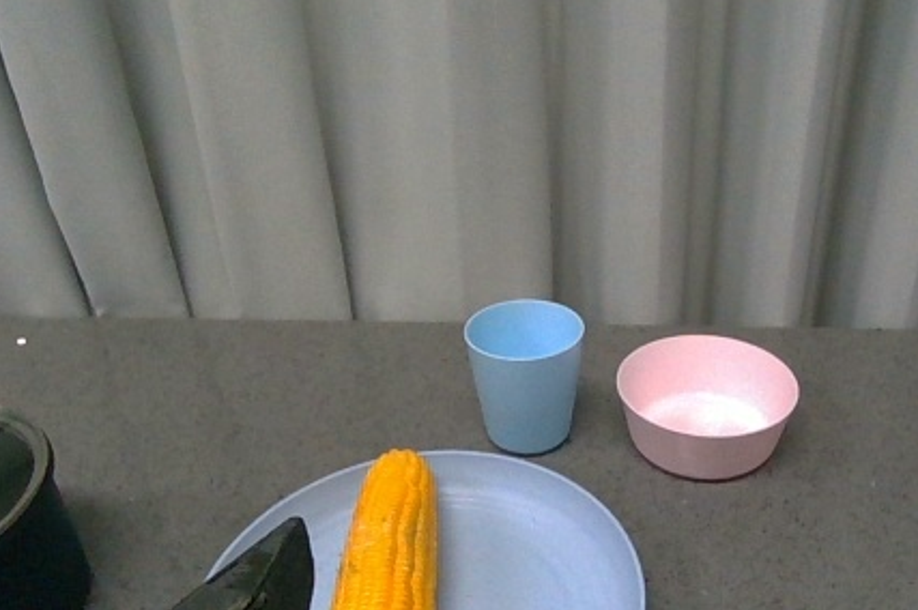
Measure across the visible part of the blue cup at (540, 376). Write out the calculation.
Actual span ≈ 6.6 cm
Edges: (474, 376), (577, 376)
Span in the image = 577 - 474 = 103 px
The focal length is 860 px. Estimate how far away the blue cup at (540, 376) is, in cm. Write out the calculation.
Depth = focal length * actual span / span in the image = 860 * 6.6 / 103 = 55.1 cm
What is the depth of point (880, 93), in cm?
65.6
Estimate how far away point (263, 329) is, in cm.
71.9
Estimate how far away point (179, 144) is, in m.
0.667
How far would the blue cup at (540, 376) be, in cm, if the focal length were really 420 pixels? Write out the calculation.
Depth = focal length * actual span / span in the image = 420 * 6.6 / 103 = 26.9 cm
